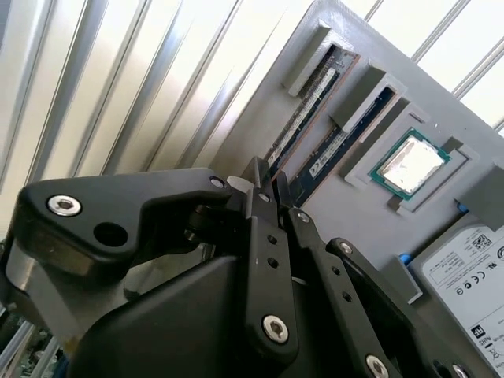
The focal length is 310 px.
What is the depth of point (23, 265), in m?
0.067
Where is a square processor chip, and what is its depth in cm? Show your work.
Pixel: (413, 159)
Edge pixels: (386, 187), (431, 143)
Size in the image = √((431 - 386)² + (187 - 143)²) = 63 px
Actual size ≈ 3.7 cm
Depth = focal length · actual size / size in the image = 310 · 3.7 / 63 = 18.2 cm
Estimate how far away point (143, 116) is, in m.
0.188
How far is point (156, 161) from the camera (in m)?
0.203
